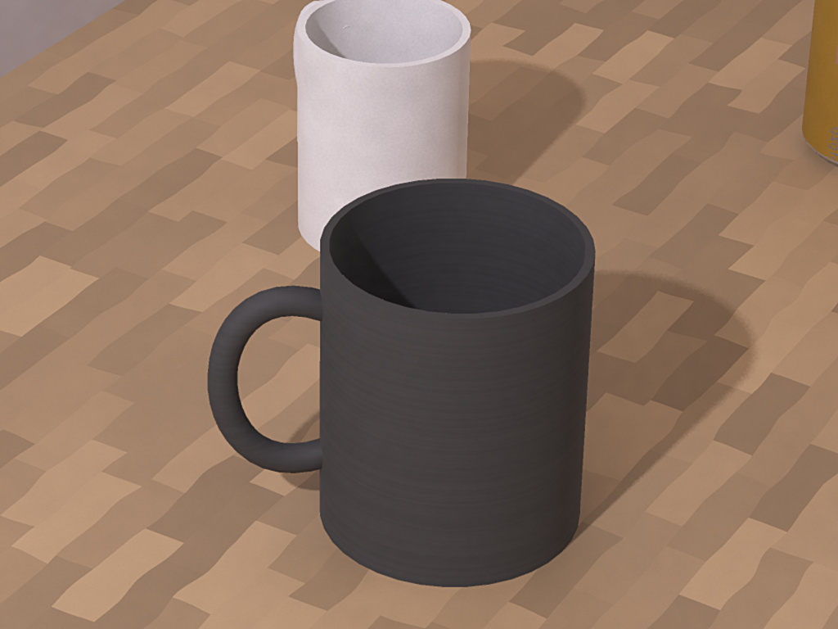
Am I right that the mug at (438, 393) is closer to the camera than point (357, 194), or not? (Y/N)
Y

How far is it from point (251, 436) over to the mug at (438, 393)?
7.8 centimeters

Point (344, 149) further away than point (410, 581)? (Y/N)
Y

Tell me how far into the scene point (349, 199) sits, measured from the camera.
109.5 centimeters

